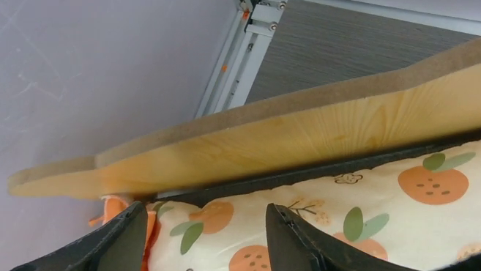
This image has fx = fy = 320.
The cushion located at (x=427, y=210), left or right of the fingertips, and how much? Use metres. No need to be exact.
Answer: right 0.14 metres
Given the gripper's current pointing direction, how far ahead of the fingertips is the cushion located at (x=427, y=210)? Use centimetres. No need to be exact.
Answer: about 3 centimetres
